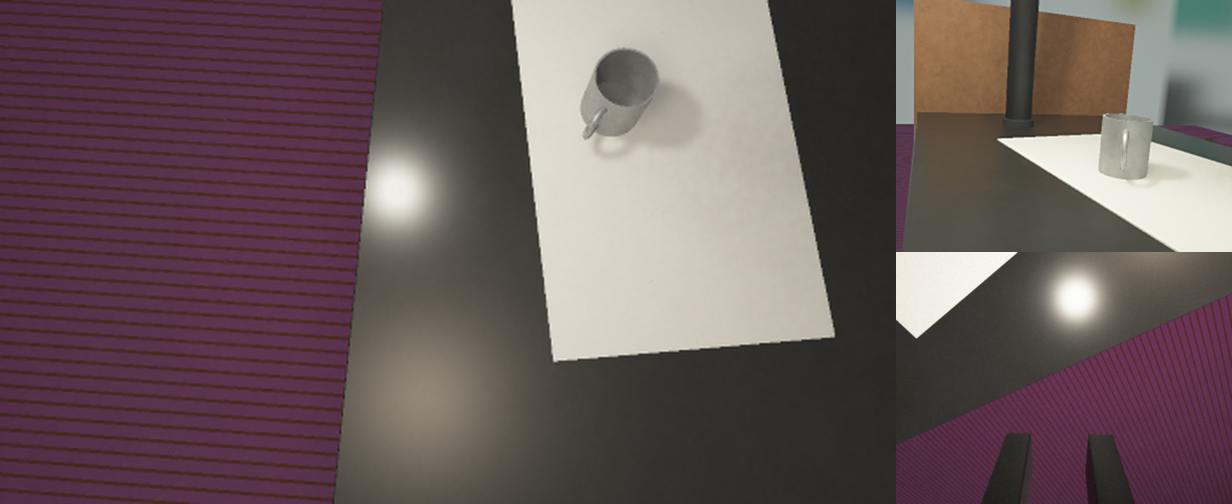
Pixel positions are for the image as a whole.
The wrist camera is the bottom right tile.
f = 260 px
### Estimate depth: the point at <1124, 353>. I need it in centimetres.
128.4

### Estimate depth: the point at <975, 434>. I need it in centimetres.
154.3

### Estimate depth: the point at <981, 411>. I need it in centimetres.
146.1

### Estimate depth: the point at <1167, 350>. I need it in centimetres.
127.8

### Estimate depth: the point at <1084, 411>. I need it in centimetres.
146.5

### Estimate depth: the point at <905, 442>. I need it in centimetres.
157.3

